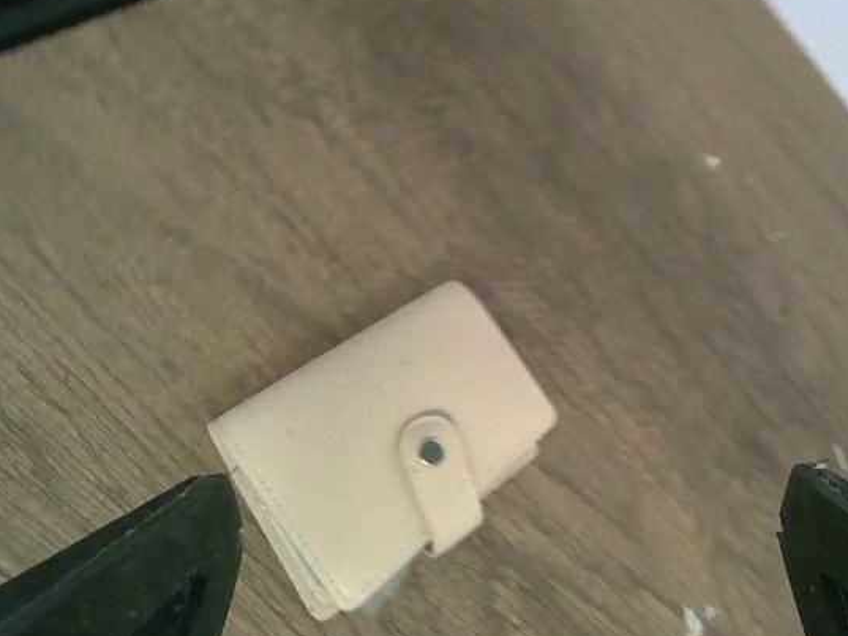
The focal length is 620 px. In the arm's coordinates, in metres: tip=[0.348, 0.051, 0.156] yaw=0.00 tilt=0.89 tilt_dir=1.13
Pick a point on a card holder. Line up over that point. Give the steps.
Card holder: pixel (365, 461)
Going straight down, the gripper lands at: (331, 510)
Offset right in the picture ≈ 0.010 m
Offset up in the picture ≈ 0.016 m
Picture right, in the arm's axes = (cos(yaw), sin(yaw)) = (cos(0.00), sin(0.00)) = (1.000, 0.000)
Picture up, in the arm's axes = (-sin(yaw), cos(yaw)) = (0.000, 1.000)
Move = offset right * picture right + offset up * picture up = 0.010 * (1.000, 0.000) + 0.016 * (0.000, 1.000) = (0.010, 0.016) m
New position = tip + move = (0.348, 0.051) + (0.010, 0.016) = (0.358, 0.067) m
Distance to move = sqrt(0.010^2 + 0.016^2) = 0.019 m
Already lined up (within 0.02 m)? 0.019 < 0.02, so yes
